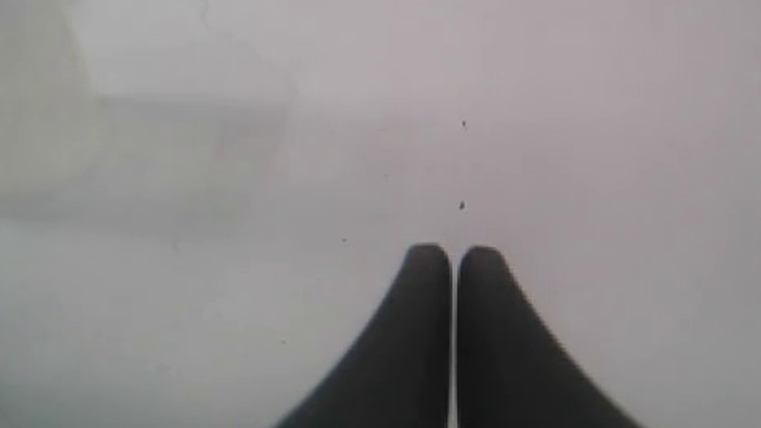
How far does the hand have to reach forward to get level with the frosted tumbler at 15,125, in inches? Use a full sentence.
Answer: Along the tool axis, the frosted tumbler at 15,125 sits beyond the tool tip by 8.0 in.
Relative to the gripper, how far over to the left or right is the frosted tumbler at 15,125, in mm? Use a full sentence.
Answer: The side offset from the fingertips to the frosted tumbler at 15,125 works out to 171 mm to the left.
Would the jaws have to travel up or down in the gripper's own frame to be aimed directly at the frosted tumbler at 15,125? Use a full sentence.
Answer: To aim directly at the frosted tumbler at 15,125, the end effector must shift, in its own frame, down.
